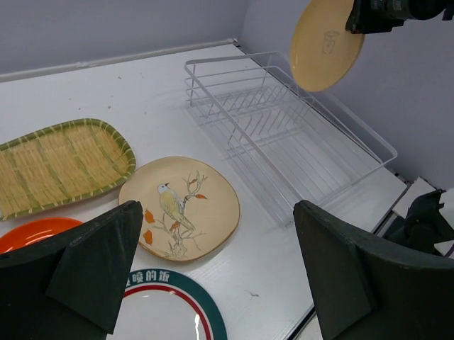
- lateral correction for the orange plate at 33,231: left
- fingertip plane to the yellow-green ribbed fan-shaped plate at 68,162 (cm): 23.3
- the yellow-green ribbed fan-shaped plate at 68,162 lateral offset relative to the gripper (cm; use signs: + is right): -27.0
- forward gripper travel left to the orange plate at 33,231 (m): 0.099
